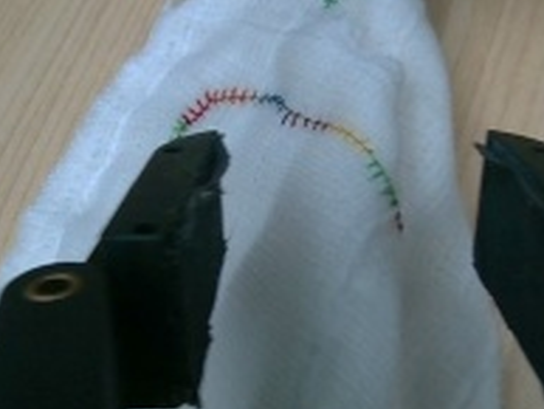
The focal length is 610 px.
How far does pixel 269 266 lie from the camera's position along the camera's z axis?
95 mm

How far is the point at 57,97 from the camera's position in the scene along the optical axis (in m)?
0.171

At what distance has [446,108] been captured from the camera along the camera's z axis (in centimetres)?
11.8

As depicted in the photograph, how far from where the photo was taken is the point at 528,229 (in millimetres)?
78

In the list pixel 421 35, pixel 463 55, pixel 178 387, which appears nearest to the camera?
pixel 178 387

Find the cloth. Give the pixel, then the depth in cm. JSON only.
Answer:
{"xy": [334, 283], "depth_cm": 9.2}

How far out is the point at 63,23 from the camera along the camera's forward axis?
180mm

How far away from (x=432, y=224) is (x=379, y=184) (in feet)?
0.065

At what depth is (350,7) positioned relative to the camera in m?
0.123

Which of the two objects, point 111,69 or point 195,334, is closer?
point 195,334

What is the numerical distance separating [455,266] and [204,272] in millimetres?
52

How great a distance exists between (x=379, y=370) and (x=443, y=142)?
4.8 cm

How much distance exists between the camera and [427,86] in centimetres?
11.7

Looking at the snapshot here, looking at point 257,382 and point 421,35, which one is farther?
point 421,35

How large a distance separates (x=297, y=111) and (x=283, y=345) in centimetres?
4.1

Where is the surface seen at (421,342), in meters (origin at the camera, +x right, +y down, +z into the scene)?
(0.026, 0.024, 0.104)

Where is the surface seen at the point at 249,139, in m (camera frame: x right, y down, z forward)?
(-0.004, -0.011, 0.108)

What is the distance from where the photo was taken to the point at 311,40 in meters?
0.118
